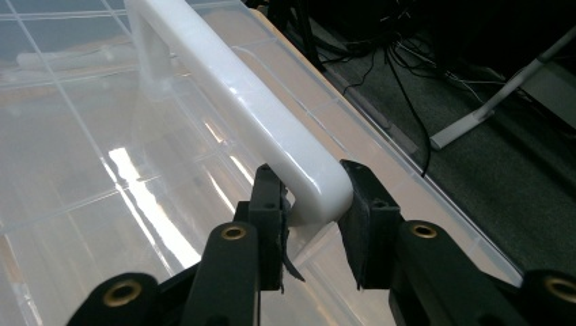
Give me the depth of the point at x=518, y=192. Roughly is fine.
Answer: 1.3 m
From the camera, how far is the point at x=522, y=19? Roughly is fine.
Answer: 1.4 m
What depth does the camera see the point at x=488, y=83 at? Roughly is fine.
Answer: 1.6 m
